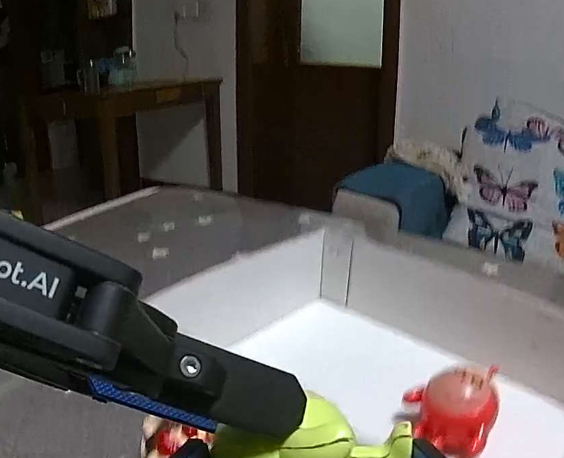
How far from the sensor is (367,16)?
234.4cm

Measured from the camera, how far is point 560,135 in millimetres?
1502

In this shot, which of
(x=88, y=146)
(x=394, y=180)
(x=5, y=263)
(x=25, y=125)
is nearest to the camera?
(x=5, y=263)

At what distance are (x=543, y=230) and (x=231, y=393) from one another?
1507 mm

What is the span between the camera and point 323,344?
394 mm

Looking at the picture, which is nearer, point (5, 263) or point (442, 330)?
point (5, 263)

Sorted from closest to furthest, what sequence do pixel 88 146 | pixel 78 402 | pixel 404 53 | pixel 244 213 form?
1. pixel 78 402
2. pixel 244 213
3. pixel 404 53
4. pixel 88 146

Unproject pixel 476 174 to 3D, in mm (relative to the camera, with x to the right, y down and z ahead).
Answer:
(635, -197, 1579)

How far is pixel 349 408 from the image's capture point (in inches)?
12.58

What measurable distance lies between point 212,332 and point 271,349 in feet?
0.165

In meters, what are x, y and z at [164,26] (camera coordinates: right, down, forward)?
(-0.675, -1.198, 2.714)

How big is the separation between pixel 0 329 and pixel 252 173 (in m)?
2.620

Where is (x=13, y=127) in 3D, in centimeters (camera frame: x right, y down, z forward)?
(-231.1, -97.2, 389.5)

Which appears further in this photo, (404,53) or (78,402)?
(404,53)

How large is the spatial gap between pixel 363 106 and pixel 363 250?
81.83 inches

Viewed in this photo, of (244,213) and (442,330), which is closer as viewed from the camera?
(442,330)

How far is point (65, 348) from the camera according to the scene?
0.083 metres

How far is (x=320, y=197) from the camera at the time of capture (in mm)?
2661

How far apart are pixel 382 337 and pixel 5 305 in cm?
35.6

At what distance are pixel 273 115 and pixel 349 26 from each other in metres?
0.625

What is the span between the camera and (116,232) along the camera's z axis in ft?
2.189

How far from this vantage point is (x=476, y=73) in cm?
186.7

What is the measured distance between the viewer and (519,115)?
63.81 inches
